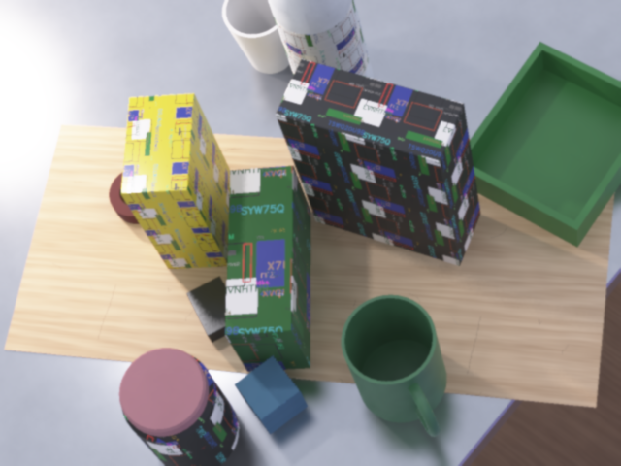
**Okay, the box seen at <177, 181> versus the cup seen at <252, 22>: which one's closer to the camera? Answer in a sentence.**
Looking at the box seen at <177, 181> and the cup seen at <252, 22>, the camera sits closer to the box.

**How much is the distance from the box seen at <177, 181> to the block seen at <271, 394>? Answer in a sentence.**
As the crow flies, the box seen at <177, 181> to the block seen at <271, 394> is 21cm.

**depth from camera for the spot at pixel <424, 86>
Answer in a sentence.**
In camera coordinates, the spot at pixel <424, 86> has a depth of 151cm.

